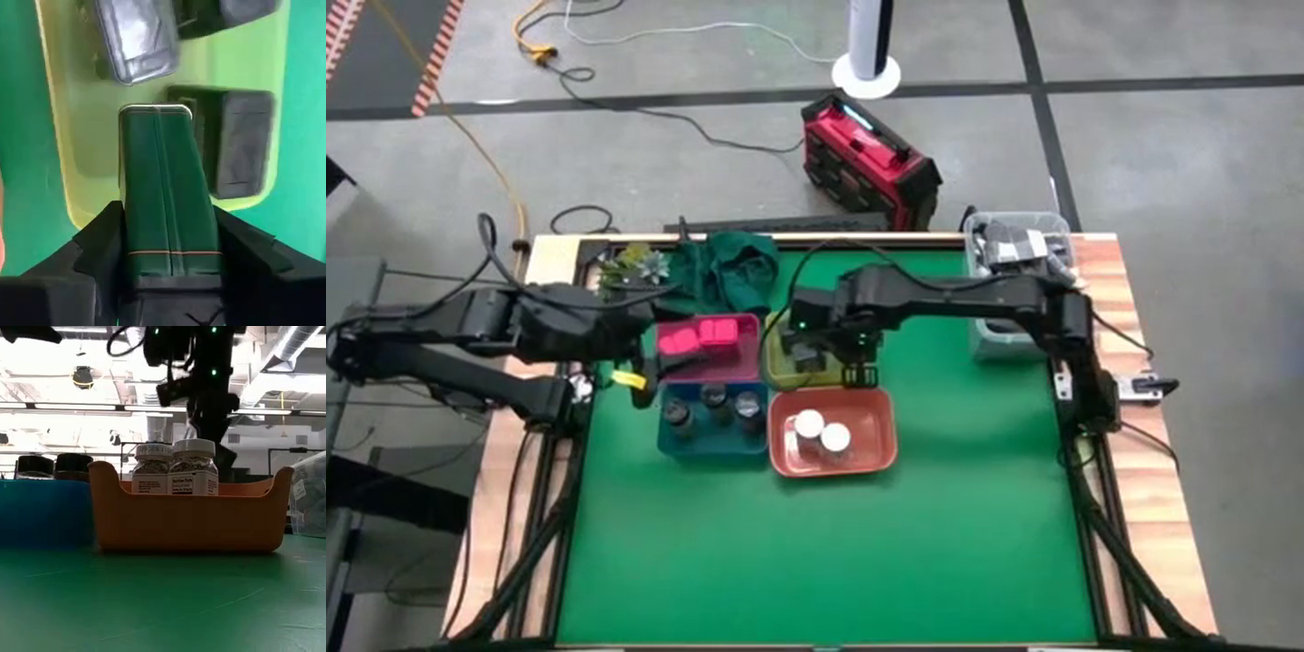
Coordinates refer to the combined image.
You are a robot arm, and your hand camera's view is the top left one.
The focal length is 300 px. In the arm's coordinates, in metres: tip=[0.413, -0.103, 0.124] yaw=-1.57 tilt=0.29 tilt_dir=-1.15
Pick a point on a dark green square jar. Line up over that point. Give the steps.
Dark green square jar: pixel (157, 172)
Going straight down, the gripper lands at: (109, 152)
Gap right in the picture ≈ -0.006 m, after correcting for the viewing angle (in raw pixels, the point is right of the landing spot)
Gap up in the picture ≈ 0.018 m, after correcting for the viewing angle (in raw pixels, the point is below the landing spot)
Picture right, in the arm's axes = (cos(yaw), sin(yaw)) = (cos(-1.57), sin(-1.57)) = (0.001, -1.000)
Picture up, in the arm's axes = (-sin(yaw), cos(yaw)) = (1.000, 0.001)
Move = gap right × picture right + gap up × picture up = -0.006 × (0.001, -1.000) + 0.018 × (1.000, 0.001) = (0.018, 0.006) m
New position = tip + move = (0.413, -0.103) + (0.018, 0.006) = (0.431, -0.097) m
Length of the move = √(0.018² + 0.006²) = 0.019 m
Lined up already (within 0.02 m)? 0.019 < 0.02, so yes
